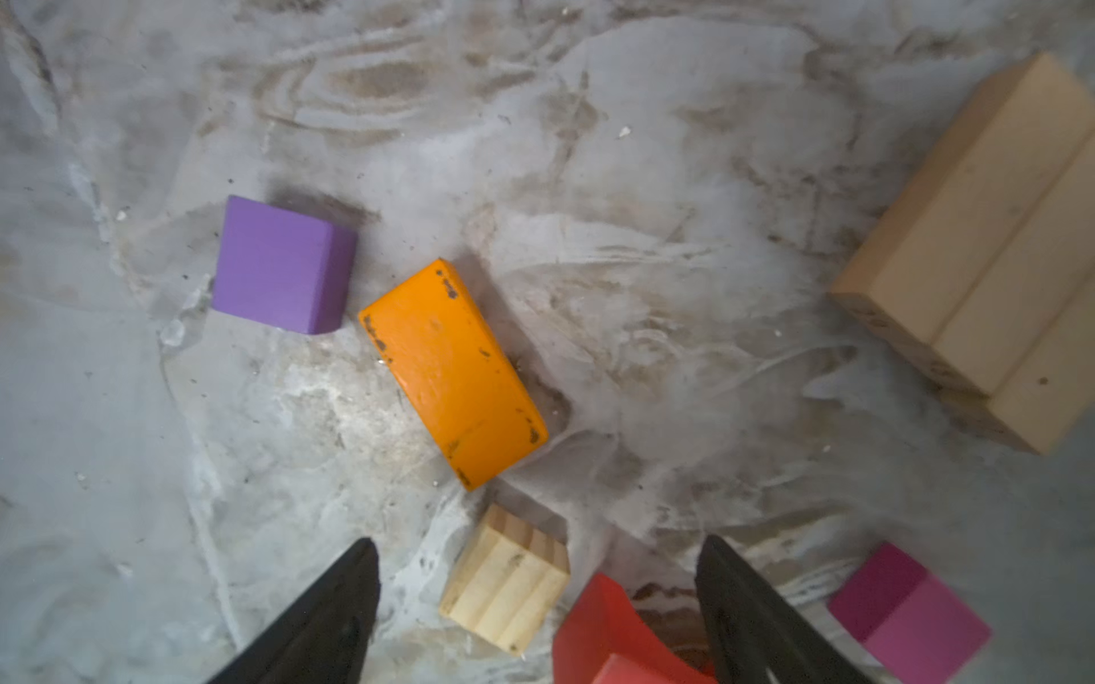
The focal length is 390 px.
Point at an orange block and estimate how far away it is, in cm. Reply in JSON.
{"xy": [428, 329], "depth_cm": 10.8}
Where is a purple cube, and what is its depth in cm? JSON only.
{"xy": [287, 255], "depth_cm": 10.4}
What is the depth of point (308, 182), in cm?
11.7
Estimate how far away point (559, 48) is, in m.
0.114
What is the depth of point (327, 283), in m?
0.109
